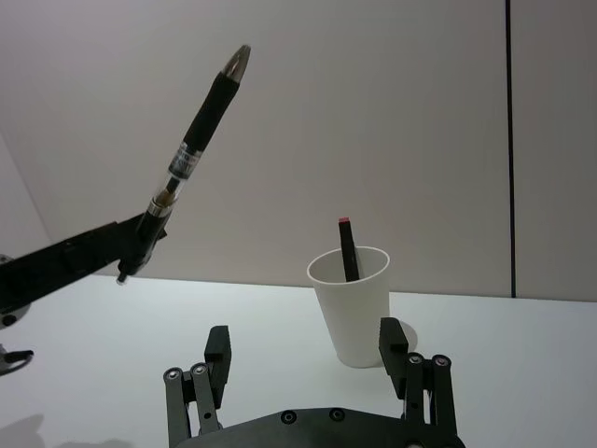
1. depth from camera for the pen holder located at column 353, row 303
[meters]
0.357 m
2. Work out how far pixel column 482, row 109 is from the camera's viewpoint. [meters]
0.397 m
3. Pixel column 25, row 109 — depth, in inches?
29.1 in
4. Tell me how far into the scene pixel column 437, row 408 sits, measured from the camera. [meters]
0.126 m
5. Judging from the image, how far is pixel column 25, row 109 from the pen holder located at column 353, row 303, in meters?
0.781 m
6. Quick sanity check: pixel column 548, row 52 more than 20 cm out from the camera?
Yes
